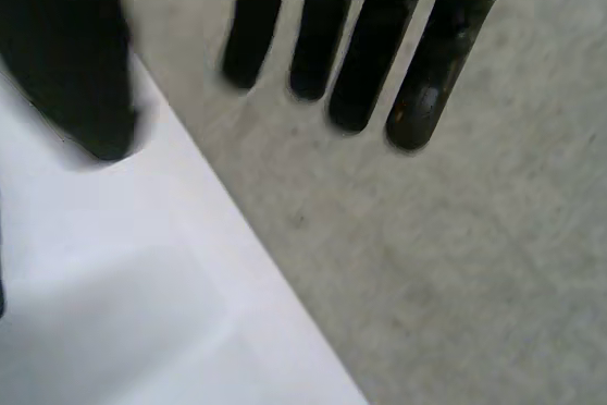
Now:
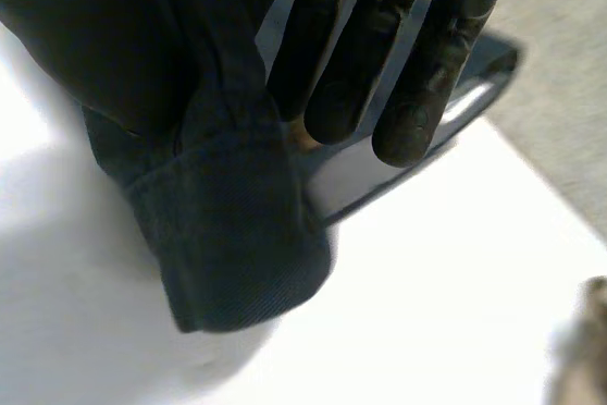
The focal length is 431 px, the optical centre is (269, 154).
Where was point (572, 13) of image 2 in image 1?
[351, 208]
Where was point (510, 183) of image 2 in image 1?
[277, 366]
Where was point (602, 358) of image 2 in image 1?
out of view
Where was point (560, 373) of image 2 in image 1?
out of view
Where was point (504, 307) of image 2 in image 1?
out of view
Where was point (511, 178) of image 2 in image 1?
[283, 356]
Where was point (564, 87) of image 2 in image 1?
[343, 265]
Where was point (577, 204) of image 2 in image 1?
[348, 361]
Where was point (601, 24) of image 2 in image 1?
[368, 221]
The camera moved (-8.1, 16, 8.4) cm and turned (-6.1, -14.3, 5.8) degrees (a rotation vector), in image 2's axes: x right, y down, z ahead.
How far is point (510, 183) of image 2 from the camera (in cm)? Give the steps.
In image 1: (277, 366)
Lens distortion: small
With the camera's turn undone = (277, 366) rotated by (6.1, 14.3, -5.8) degrees = (404, 312)
Disparity in y = 312 - 183 = 129 px
Pixels from centre = 312 - 154 = 158 px
Depth = (focal length * move down - pixels from centre * move ahead) / disparity = (431 * 16 - 158 * 8.4) / 129 = (6896 - 1327.2) / 129 = 5568.8 / 129 = 43.2 cm
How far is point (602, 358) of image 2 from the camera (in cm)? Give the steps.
In image 1: out of view, so can't triangulate
Depth: about 23.6 cm
